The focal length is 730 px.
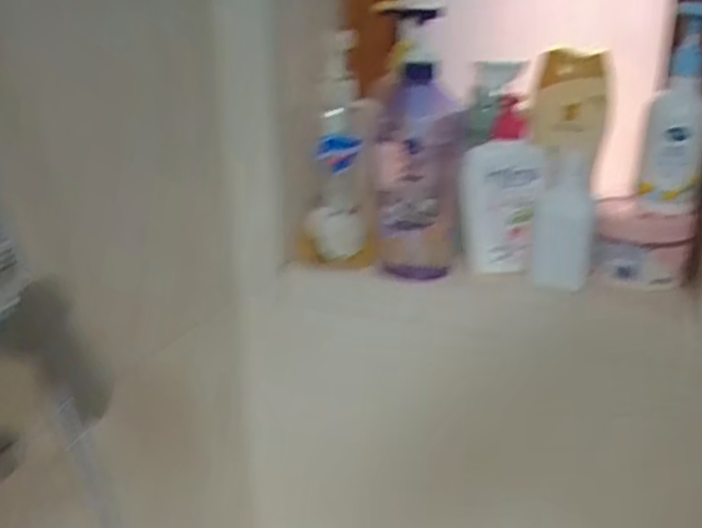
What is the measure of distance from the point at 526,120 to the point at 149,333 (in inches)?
22.88

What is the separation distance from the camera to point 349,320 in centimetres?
72.2

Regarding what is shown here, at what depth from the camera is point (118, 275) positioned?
95.9cm

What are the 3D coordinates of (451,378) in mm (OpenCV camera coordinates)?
(102, 116, 741)

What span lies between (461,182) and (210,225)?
28.9cm

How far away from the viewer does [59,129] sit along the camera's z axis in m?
0.819

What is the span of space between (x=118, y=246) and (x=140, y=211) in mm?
84

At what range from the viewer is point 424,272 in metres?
0.738

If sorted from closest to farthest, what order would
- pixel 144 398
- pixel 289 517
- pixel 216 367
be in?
pixel 144 398 → pixel 289 517 → pixel 216 367

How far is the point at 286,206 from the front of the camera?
736 millimetres

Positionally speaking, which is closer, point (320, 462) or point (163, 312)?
point (320, 462)

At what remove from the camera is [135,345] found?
1.017m

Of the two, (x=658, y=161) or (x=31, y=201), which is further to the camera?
(x=31, y=201)

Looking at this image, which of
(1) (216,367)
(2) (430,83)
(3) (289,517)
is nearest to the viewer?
(2) (430,83)

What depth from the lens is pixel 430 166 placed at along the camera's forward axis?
70.0 centimetres

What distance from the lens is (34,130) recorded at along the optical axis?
83.4cm

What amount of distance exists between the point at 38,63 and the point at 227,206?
240mm

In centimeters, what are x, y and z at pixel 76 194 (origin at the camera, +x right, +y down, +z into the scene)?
(-33.1, -8.5, 88.1)

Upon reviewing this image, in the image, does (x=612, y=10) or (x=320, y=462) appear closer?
(x=612, y=10)

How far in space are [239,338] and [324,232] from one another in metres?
0.268

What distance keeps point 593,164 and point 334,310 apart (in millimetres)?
310

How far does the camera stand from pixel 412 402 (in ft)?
2.522

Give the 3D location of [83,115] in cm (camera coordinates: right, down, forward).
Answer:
(-28.8, -16.0, 78.4)
